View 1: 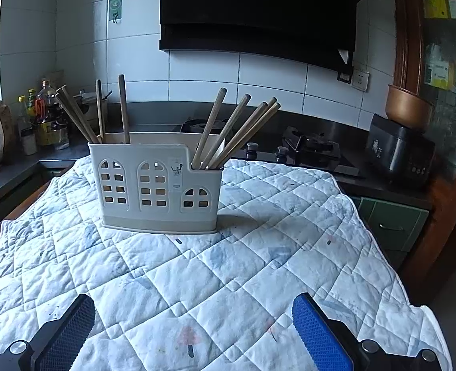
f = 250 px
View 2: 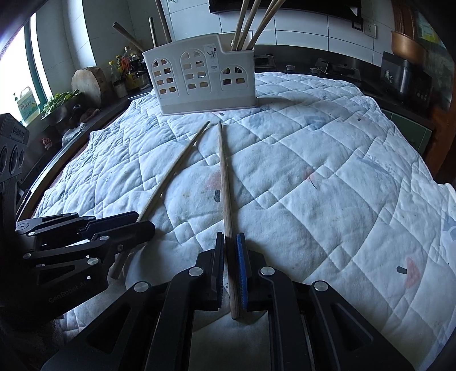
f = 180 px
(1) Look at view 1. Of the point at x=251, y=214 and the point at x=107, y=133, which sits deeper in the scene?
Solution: the point at x=251, y=214
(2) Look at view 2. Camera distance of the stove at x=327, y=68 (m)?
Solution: 0.552 m
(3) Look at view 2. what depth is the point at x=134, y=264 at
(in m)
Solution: 0.122 m
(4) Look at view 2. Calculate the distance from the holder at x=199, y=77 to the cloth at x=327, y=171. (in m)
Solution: 0.242 m
